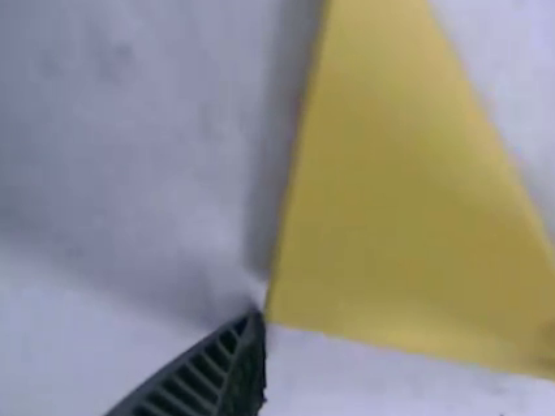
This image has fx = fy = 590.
### what is the distance from camera to the point at 470,292 minus the distance to the point at 547,41
No need to be exact. Say it as you would aloud.
One inch.

